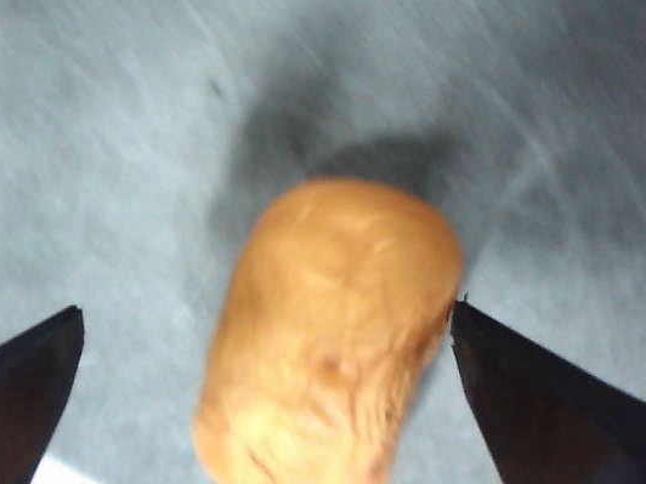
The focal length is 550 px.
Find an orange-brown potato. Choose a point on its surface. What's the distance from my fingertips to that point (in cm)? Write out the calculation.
Where the fingertips would meet: pixel (271, 322), depth: about 12.3 cm
Orange-brown potato: pixel (329, 329), depth: about 10.9 cm
Forward = object depth - fingertip depth = 10.9 - 12.3 = -1.4 cm
Right of the fingertips: about 1.1 cm
Down from the fingertips: about -0.2 cm
Total distance = sqrt(forward^2 + right^2 + down^2) = sqrt((-1.4)^2 + 1.1^2 + (-0.2)^2) = 1.8 cm
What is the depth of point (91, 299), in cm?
17.3
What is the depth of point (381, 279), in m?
0.108
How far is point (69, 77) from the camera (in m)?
0.160
